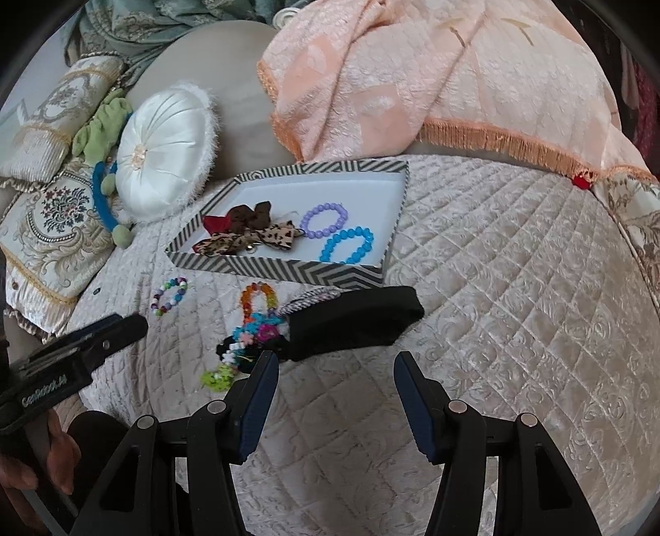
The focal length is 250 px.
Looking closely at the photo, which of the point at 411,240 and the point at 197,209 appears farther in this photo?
the point at 197,209

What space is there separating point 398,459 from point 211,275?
30.6 centimetres

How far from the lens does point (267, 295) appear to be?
0.869 ft

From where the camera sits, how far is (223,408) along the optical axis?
0.240ft

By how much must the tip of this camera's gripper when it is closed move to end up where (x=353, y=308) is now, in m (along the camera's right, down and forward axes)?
(0.015, -0.025, 0.062)

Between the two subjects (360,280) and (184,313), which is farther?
(184,313)

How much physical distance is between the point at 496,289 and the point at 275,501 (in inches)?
10.50

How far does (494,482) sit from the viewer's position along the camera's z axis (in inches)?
4.40

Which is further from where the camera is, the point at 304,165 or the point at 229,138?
the point at 229,138

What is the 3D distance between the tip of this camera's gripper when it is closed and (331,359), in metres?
0.076

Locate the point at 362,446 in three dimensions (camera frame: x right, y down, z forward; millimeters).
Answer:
(21, 107, 153)

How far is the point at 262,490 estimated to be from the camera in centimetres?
14.5

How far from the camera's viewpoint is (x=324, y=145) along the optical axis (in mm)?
473

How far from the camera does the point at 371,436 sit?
0.156 meters

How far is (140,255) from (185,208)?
16.0cm

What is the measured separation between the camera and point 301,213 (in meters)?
0.355

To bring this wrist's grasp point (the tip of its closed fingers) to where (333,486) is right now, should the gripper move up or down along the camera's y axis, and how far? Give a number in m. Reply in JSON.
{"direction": "down", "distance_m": 0.098}

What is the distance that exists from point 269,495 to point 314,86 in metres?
0.591

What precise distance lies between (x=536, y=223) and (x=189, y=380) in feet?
1.506

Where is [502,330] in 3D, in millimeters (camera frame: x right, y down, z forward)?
(147, 32, 183)

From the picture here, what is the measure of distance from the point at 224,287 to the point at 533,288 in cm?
35.1

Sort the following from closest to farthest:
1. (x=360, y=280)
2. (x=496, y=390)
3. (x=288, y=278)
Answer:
1. (x=496, y=390)
2. (x=360, y=280)
3. (x=288, y=278)

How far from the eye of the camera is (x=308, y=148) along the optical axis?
47.6 cm

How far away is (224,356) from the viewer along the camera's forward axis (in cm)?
19.7

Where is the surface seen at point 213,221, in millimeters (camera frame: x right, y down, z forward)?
(-184, -110, 352)

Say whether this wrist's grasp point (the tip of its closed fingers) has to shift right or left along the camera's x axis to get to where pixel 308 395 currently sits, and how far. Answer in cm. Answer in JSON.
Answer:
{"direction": "left", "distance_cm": 2.0}

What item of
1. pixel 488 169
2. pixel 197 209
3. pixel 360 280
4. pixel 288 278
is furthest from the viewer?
pixel 197 209
